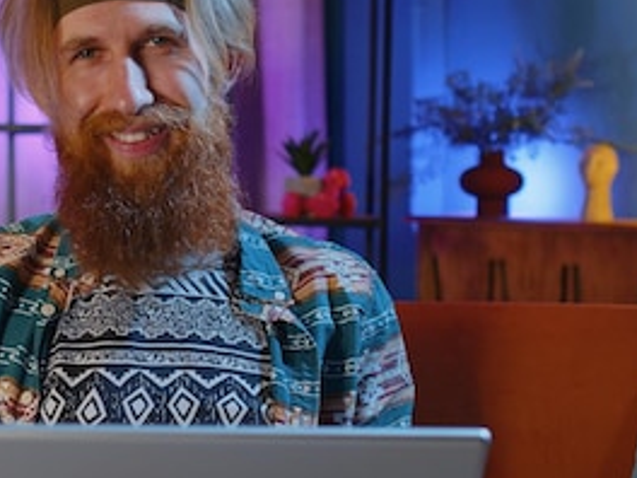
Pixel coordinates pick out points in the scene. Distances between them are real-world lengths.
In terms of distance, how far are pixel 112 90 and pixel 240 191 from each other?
240 mm

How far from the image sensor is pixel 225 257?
5.40 feet

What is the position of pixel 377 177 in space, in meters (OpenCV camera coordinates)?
(0.19, -0.20, 4.95)

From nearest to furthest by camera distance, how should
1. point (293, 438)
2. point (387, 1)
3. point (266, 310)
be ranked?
point (293, 438) < point (266, 310) < point (387, 1)

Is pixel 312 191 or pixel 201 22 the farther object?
pixel 312 191

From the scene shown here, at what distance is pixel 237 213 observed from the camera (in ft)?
5.51

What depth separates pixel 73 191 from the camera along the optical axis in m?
1.63

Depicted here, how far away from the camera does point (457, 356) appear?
1.73 metres

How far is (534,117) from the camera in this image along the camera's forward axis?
4253 millimetres

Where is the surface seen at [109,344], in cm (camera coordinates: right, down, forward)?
(-22, 11, 151)

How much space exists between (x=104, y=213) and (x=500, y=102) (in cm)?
290

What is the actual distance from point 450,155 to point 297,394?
11.2 feet

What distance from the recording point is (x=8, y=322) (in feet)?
5.02

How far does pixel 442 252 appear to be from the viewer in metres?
4.32

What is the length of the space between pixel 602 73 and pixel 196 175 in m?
2.77

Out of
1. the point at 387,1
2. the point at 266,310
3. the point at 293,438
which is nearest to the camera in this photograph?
the point at 293,438

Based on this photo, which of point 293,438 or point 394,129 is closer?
point 293,438

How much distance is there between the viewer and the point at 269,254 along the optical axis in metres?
1.64

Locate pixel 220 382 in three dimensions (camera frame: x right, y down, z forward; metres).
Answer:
(-0.10, 0.15, 1.51)

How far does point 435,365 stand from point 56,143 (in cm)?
51

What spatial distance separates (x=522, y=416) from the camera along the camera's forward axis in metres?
1.72

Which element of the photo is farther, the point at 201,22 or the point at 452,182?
the point at 452,182

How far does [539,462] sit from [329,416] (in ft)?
0.90
